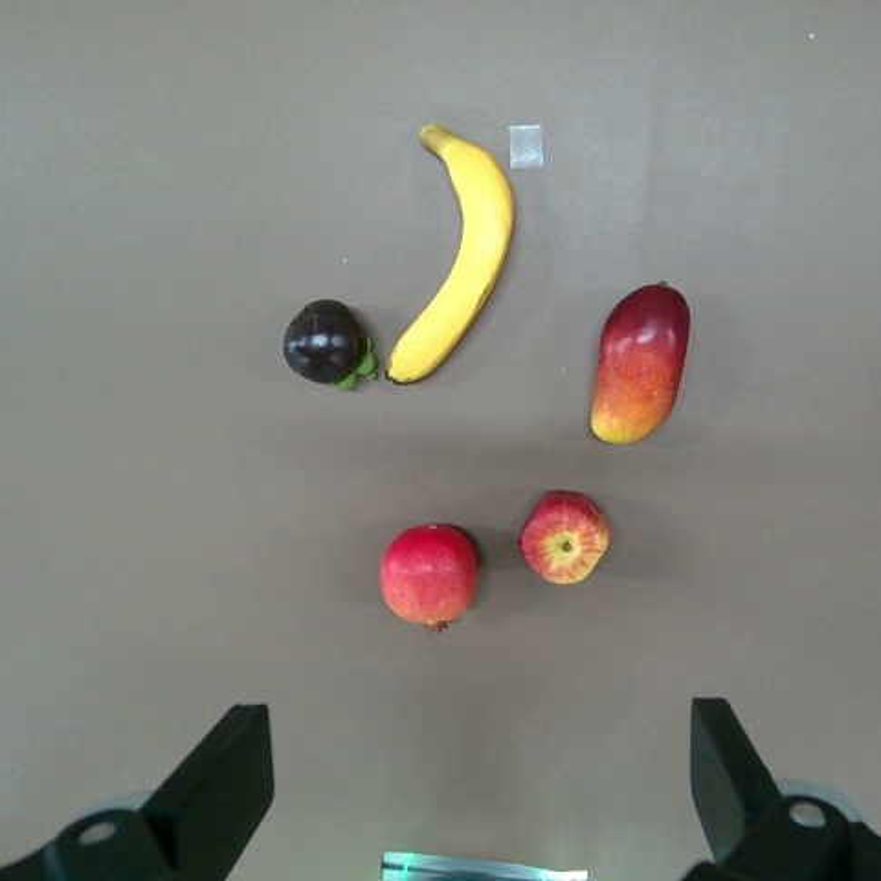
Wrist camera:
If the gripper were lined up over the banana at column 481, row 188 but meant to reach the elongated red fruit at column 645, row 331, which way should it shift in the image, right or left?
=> right
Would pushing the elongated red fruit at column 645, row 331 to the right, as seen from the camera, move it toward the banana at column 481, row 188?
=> no
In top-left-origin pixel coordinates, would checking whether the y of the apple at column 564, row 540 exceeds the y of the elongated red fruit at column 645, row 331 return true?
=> yes
